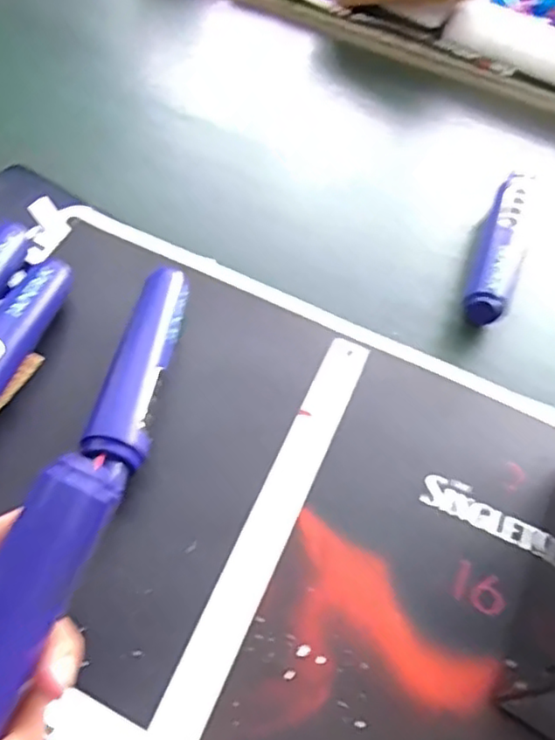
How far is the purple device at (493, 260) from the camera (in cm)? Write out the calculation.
Opposite edges: (522, 173), (474, 329)
True size ≈ 13.6 cm
Apparent size = √((522 − 474)² + (329 − 173)²) = 163 px
Focal length ≈ 640 px
Distance = focal length × true size / apparent size = 640 × 13.6 / 163 = 53.4 cm
